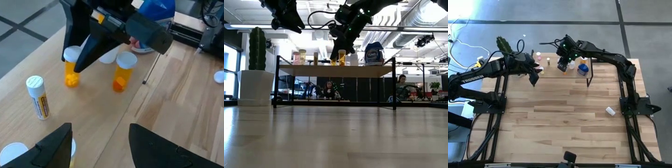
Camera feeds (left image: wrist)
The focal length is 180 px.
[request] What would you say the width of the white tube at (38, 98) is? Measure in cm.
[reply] 1.7 cm
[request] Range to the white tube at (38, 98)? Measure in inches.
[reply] 8.0 in
